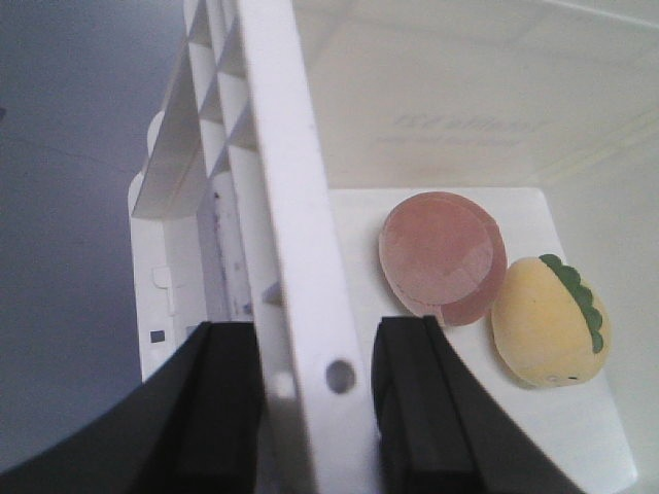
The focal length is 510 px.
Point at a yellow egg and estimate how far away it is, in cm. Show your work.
Location: (543, 340)
Edges: (518, 376), (570, 293)
Span in the image = sqrt((570 - 518)^2 + (376 - 293)^2) = 98 px
Actual span: about 6.3 cm
Depth = focal length * actual span / span in the image = 510 * 6.3 / 98 = 32.8 cm
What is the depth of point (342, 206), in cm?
38.0
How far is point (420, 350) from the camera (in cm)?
8.9
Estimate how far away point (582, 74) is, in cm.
28.4
